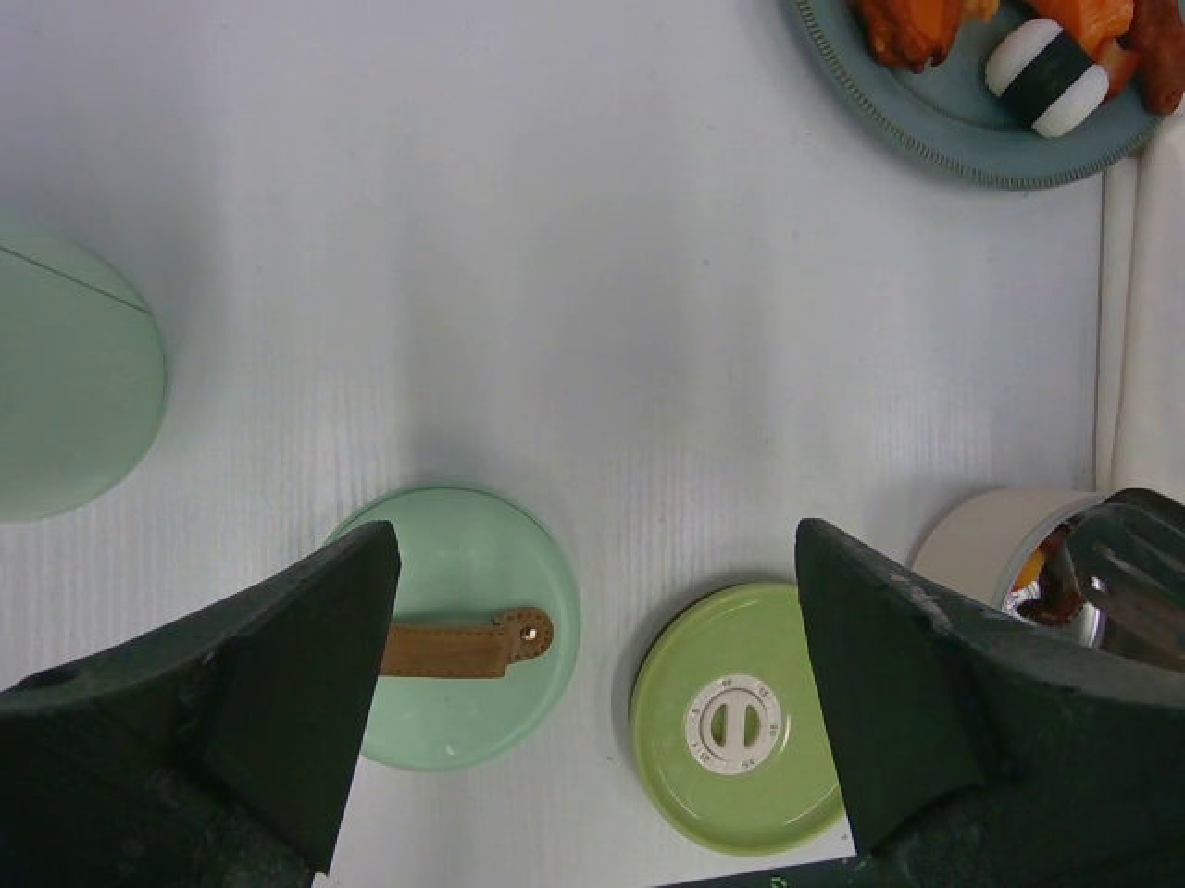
[request] Rotate the picture so its left edge becomes the top. Is the lime-green round lid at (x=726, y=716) now above or below the brown handle?
[reply] Below.
[request] Sweeping your eyes left to right across the picture, which one do you see second, the lime-green round lid or the brown handle?
[reply] The lime-green round lid.
